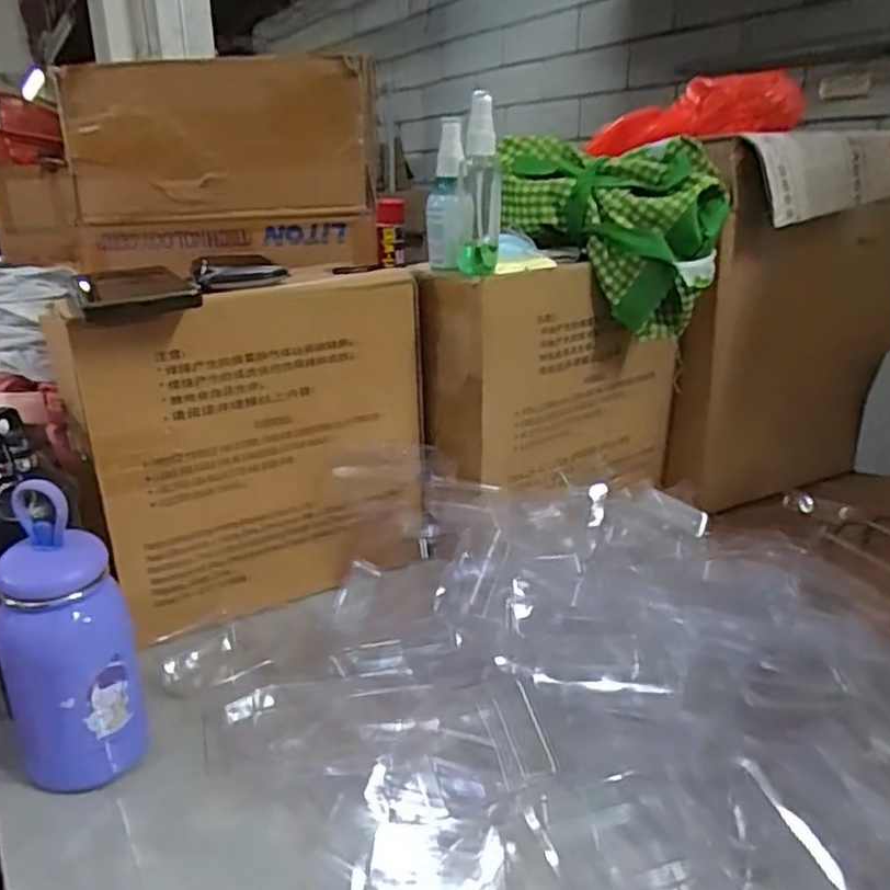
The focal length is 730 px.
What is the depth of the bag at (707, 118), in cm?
74.7
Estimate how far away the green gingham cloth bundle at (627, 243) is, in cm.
66.8
